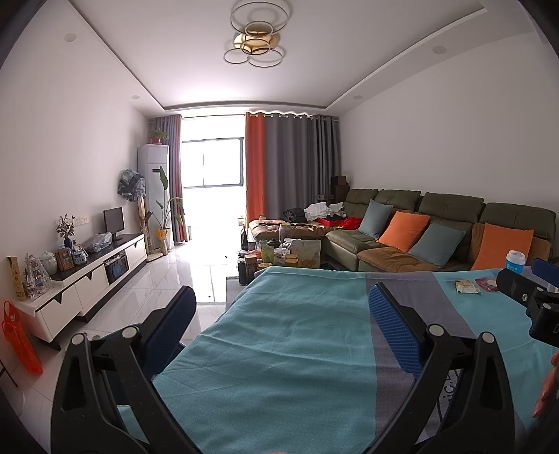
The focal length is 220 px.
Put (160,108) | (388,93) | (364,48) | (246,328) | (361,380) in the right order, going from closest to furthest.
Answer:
(361,380) → (246,328) → (364,48) → (388,93) → (160,108)

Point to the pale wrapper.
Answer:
(466, 285)

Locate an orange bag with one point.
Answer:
(21, 339)

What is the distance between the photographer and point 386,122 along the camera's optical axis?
2282mm

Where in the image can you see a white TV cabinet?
[87,276]

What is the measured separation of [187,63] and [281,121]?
201.3 centimetres

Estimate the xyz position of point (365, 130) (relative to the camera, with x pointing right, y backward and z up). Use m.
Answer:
(1.239, -2.793, 1.376)

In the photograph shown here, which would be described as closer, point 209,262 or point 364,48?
point 364,48

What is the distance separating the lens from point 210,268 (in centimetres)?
241.9

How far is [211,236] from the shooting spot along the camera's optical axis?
12.246ft

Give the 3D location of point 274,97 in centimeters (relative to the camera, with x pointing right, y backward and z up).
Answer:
(-11.4, -288.9, 194.4)

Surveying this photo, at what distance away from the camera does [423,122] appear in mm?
1652

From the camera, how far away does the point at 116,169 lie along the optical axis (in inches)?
85.20

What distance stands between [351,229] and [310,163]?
1733 mm

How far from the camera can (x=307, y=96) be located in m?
2.89

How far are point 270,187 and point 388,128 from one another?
6.883ft

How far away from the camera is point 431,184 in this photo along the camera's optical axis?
166.8cm

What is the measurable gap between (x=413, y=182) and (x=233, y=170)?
283.3cm

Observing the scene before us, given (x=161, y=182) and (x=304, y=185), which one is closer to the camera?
(x=161, y=182)

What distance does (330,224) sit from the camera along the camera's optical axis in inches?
101.23
